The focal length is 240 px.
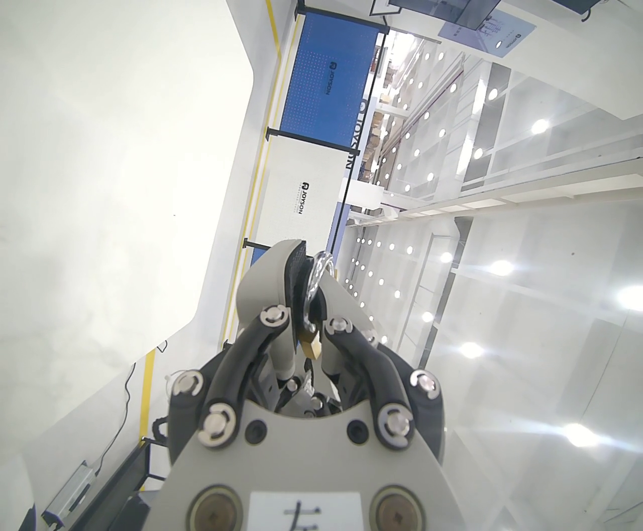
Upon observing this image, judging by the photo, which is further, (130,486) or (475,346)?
(475,346)

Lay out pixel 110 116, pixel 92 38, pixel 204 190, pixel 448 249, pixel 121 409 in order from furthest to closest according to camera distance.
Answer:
pixel 448 249 → pixel 121 409 → pixel 204 190 → pixel 110 116 → pixel 92 38

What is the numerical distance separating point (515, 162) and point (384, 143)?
5.88 m

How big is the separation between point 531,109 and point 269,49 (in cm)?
564.1

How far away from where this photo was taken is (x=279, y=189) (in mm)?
3112

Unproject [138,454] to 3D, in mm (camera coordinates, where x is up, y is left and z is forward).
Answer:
(-1427, 1320, 1690)

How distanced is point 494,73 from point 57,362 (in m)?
8.53

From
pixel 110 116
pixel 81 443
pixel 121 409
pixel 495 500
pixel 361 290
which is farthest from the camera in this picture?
pixel 361 290

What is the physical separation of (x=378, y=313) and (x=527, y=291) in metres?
5.89

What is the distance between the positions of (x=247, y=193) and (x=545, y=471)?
8059 mm

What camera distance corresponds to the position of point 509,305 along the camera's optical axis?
6.09m

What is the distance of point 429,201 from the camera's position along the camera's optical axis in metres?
8.59

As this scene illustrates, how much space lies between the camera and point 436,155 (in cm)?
780.7

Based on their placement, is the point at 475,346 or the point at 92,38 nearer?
the point at 92,38

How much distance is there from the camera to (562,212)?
478.1 cm

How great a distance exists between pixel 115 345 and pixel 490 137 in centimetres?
803.1

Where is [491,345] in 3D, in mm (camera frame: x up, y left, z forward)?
(-2235, -4994, 6508)

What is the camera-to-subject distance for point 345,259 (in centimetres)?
1198.9

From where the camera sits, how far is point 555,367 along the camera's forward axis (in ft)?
15.65

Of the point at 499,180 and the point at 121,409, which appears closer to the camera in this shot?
the point at 121,409

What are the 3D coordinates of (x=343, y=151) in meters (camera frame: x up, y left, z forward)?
(1.408, -0.376, 2.923)

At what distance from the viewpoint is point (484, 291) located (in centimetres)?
690.9

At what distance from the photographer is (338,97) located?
9.134 feet
